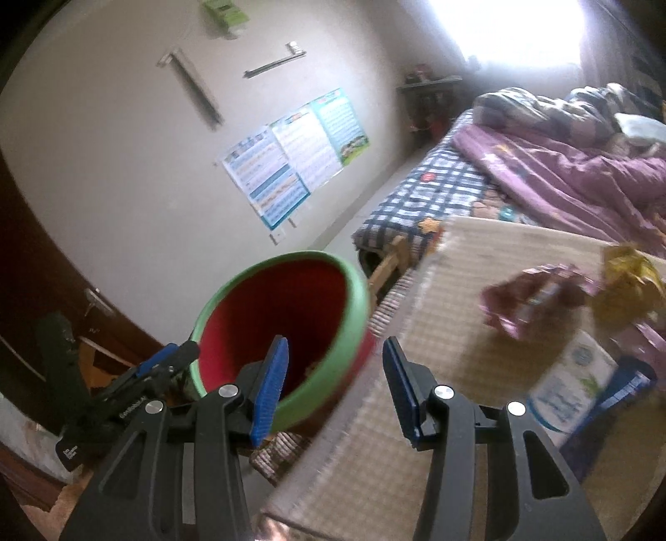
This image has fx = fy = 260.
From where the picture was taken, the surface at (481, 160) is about 93.4cm away.
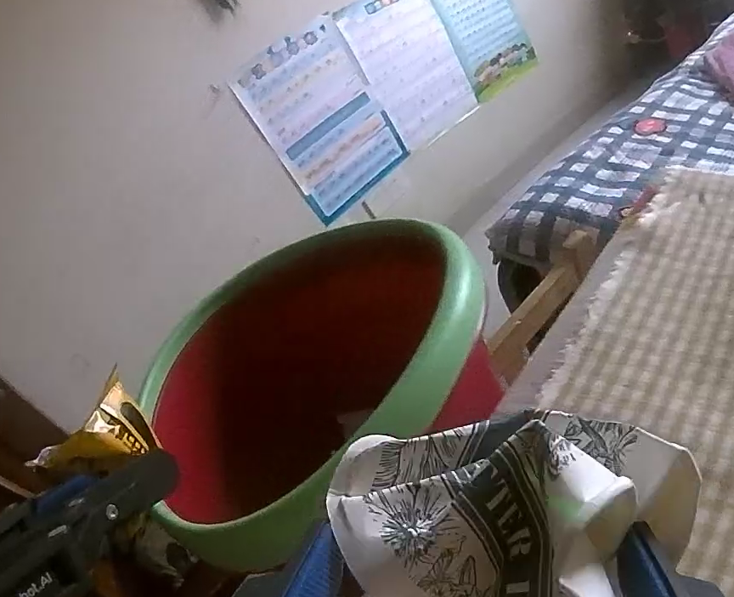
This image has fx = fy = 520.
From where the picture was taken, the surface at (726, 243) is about 25.3cm away.
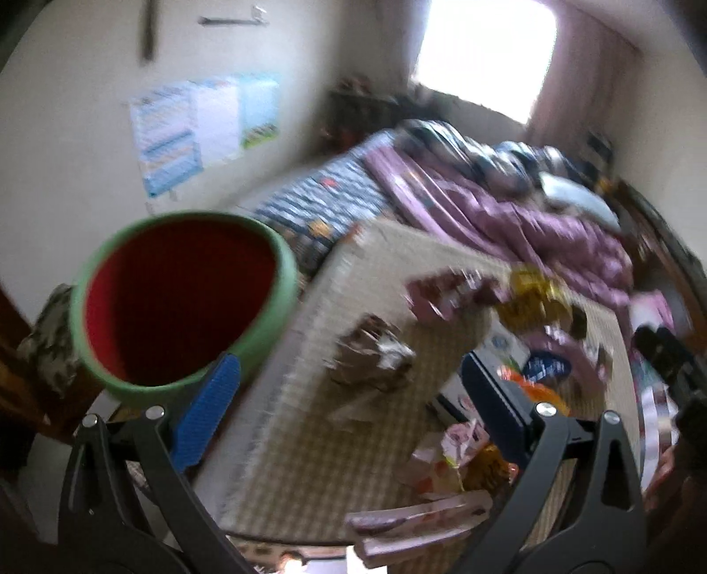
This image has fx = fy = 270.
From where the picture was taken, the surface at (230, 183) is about 169.5cm away.
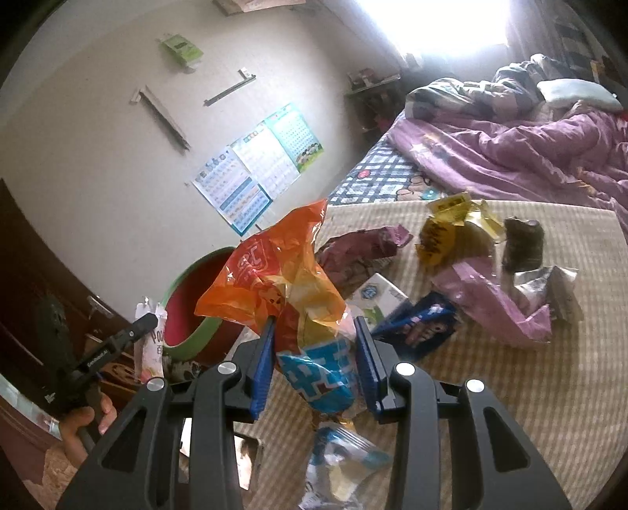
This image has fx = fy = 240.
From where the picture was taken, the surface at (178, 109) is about 118.7cm away.
